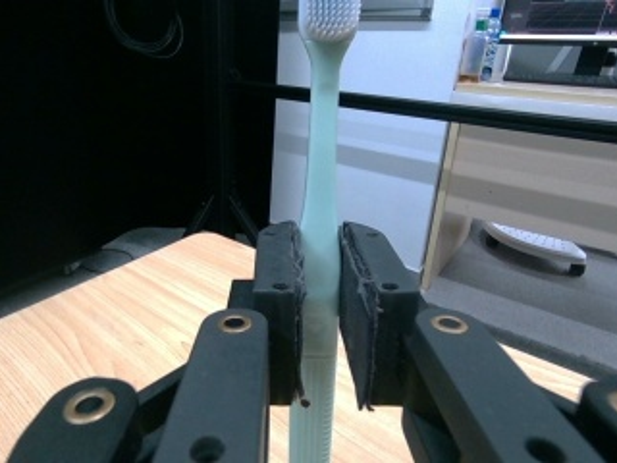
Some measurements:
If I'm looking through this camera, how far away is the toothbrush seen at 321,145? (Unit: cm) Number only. 9.9
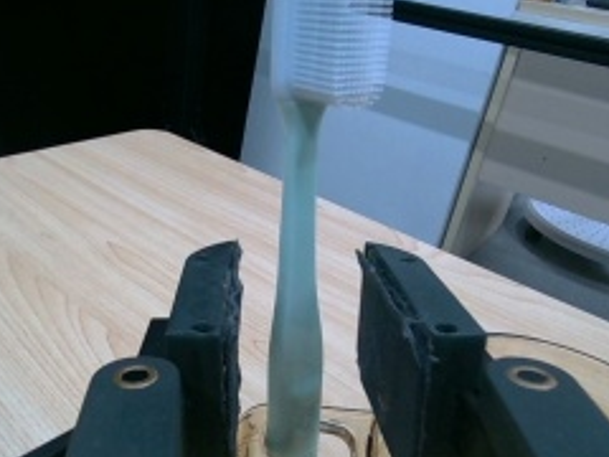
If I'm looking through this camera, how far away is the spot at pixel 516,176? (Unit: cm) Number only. 142.8
